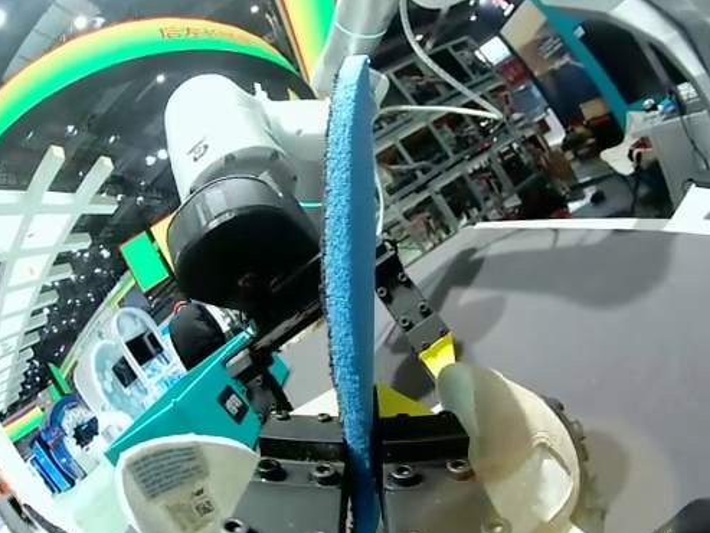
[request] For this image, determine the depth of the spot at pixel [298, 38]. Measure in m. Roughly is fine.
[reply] It's 4.3 m away.
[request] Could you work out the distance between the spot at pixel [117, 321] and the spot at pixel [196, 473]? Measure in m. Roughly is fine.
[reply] The distance is about 6.0 m.
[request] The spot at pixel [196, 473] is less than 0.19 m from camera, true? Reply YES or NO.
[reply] YES.
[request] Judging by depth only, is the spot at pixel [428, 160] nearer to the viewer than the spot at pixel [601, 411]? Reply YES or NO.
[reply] NO.
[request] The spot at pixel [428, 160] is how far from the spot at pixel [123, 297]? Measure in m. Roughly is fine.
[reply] It comes to 7.0 m.
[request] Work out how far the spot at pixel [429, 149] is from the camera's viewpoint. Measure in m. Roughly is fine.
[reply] It's 2.2 m away.
